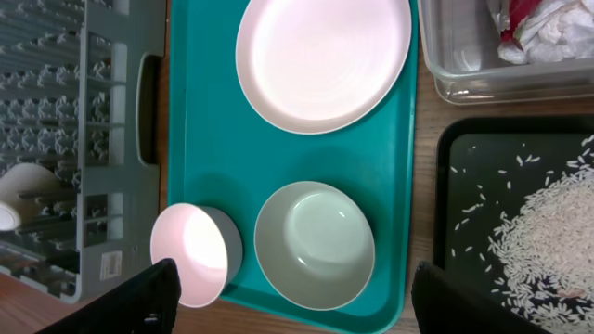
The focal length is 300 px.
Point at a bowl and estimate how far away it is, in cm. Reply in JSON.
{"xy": [316, 243], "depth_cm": 32.0}
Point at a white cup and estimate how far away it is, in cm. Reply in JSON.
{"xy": [18, 190], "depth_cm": 43.3}
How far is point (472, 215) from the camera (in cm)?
26.2
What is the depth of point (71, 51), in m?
0.463
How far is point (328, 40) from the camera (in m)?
0.311
